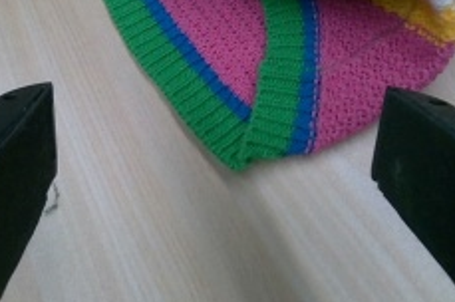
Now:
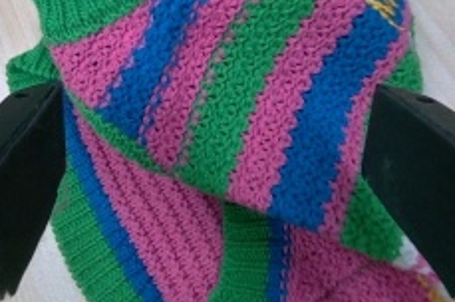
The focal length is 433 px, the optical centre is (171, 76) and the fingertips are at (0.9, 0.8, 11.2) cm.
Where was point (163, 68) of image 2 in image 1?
out of view
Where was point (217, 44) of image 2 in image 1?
out of view
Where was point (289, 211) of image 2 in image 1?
out of view
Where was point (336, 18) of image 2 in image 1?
out of view
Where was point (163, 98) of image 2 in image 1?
out of view
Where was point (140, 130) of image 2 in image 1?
out of view
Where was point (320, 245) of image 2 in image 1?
[343, 26]
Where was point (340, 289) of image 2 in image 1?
[361, 51]
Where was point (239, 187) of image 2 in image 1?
out of view
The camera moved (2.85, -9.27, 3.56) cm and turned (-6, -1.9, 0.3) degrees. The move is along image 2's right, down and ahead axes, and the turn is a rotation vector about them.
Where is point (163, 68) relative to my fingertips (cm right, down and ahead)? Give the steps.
Match in image 1: out of view, so can't triangulate
Depth ≈ 12.5 cm
Right of the camera = (x − centre x) × depth ÷ focal length = (163 − 171) × 12.5 ÷ 433 = -0.2 cm
Down from the camera = (y − centre y) × depth ÷ focal length = (68 − 76) × 12.5 ÷ 433 = -0.2 cm
From the fingertips = (right, down, depth) − fingertips = (-0.2, -0.2, 12.5) − (0.9, 0.8, 11.2) = (-1.1, -1.0, 1.3) cm
Between the fingers? no
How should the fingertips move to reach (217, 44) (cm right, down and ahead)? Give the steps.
Match in image 1: out of view, so can't triangulate
Depth ≈ 12.7 cm
Right of the camera = (x − centre x) × depth ÷ focal length = (217 − 171) × 12.7 ÷ 433 = 1.3 cm
Down from the camera = (y − centre y) × depth ÷ focal length = (44 − 76) × 12.7 ÷ 433 = -0.9 cm
From the fingertips = (right, down, depth) − fingertips = (1.3, -0.9, 12.7) − (0.9, 0.8, 11.2) = (0.4, -1.7, 1.5) cm
Between the fingers? no
